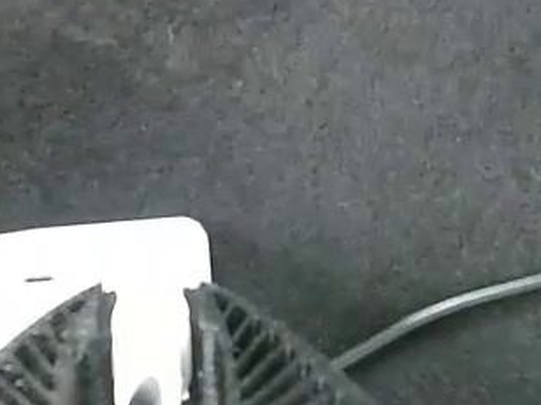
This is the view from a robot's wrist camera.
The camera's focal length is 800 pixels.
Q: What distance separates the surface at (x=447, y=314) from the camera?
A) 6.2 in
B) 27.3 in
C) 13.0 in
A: A
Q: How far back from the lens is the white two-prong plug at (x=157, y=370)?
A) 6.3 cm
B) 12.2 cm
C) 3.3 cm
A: B
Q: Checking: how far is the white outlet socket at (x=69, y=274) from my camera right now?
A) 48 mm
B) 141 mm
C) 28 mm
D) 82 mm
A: B
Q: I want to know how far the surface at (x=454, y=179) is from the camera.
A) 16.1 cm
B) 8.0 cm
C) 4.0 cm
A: A
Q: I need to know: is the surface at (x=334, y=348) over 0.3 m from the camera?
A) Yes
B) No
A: B
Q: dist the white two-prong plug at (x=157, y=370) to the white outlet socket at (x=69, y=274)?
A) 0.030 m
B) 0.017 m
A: A
